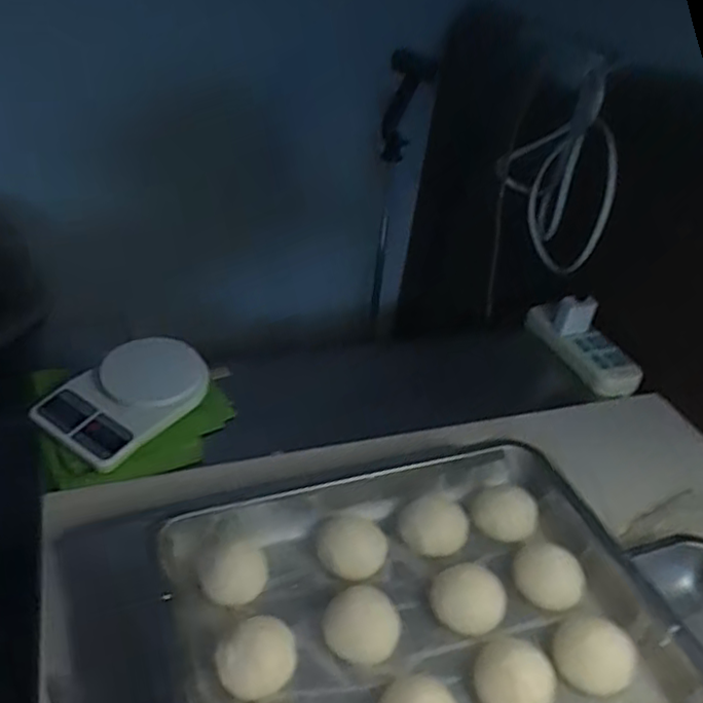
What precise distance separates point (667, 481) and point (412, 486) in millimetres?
345

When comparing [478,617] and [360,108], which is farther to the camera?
[360,108]

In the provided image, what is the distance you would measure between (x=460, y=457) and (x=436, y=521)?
0.255ft

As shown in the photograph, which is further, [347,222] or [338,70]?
[347,222]

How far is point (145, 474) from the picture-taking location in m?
0.794

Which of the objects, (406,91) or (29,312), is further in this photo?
(29,312)

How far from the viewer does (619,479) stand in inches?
32.54

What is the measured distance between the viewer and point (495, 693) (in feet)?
1.728

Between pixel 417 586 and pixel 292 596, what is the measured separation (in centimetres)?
11.1

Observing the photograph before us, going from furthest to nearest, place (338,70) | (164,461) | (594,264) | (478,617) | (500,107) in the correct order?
(500,107)
(594,264)
(338,70)
(164,461)
(478,617)

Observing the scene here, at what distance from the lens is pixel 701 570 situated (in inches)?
27.37

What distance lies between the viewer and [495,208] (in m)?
1.254

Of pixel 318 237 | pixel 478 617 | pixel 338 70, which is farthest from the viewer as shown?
pixel 318 237

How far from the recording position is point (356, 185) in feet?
4.776

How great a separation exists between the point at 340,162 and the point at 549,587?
929mm

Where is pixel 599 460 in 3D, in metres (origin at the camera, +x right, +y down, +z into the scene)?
(0.306, 0.135, 0.853)

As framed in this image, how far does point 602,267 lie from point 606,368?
6.04 inches

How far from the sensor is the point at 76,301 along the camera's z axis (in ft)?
4.425

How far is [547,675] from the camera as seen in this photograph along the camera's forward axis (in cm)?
53.3

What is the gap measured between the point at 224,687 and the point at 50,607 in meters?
0.198

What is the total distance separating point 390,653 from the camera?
1.846ft

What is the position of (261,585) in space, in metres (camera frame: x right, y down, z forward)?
(-0.078, 0.203, 0.600)

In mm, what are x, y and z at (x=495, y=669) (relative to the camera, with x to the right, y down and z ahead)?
(111, 244, 531)
